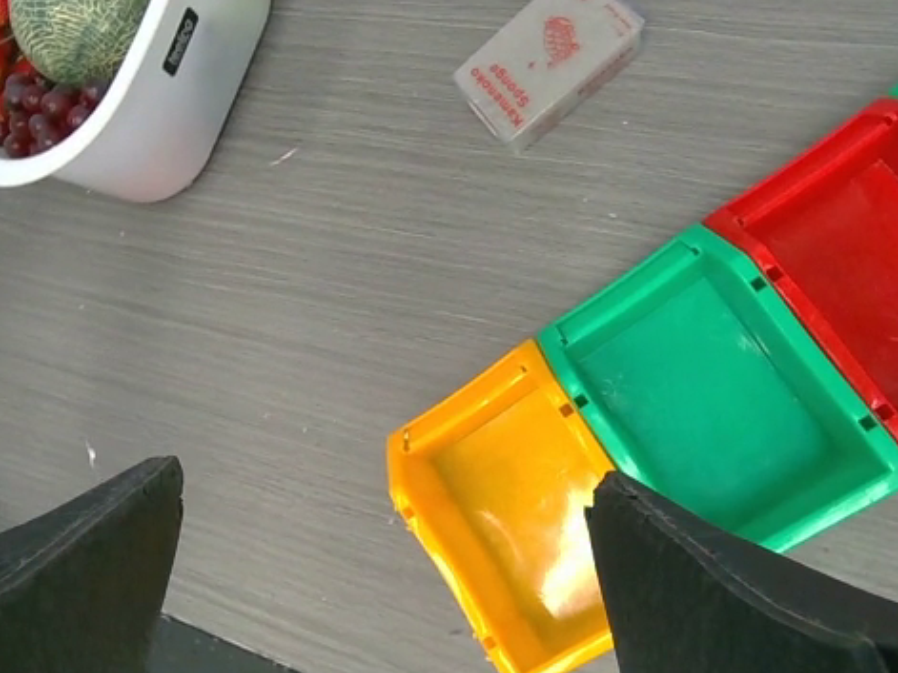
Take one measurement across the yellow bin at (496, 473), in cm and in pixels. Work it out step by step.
True span ≈ 17.6 cm
Opposite edges: (450, 398), (606, 649)
Span in pixels = √((606 - 450)² + (649 - 398)²) = 296 px
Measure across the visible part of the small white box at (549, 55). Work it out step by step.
True span ≈ 7.4 cm
Opposite edges: (514, 17), (586, 96)
Span in pixels = √((586 - 514)² + (96 - 17)²) = 107 px
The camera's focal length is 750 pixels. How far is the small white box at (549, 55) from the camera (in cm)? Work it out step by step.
Distance from the camera = focal length · true span / span in pixels = 750 · 7.4 / 107 = 51.9 cm
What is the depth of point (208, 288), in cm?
59.8
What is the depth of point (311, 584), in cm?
55.0
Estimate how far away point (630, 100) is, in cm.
50.0
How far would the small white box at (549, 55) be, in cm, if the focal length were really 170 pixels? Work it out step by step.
Distance from the camera = focal length · true span / span in pixels = 170 · 7.4 / 107 = 11.8 cm
